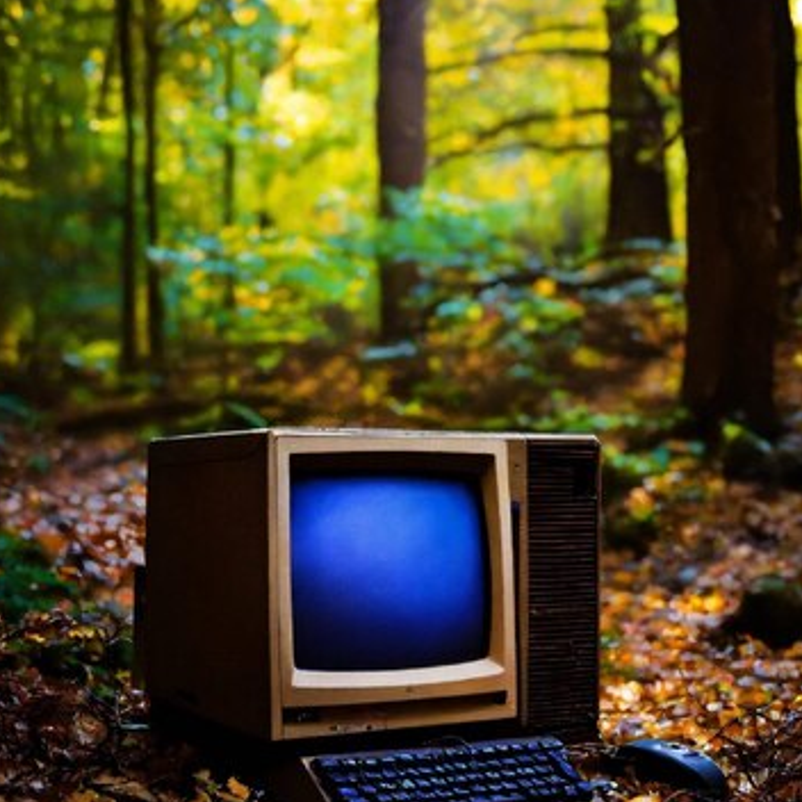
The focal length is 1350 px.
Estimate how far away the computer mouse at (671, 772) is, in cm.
349.3
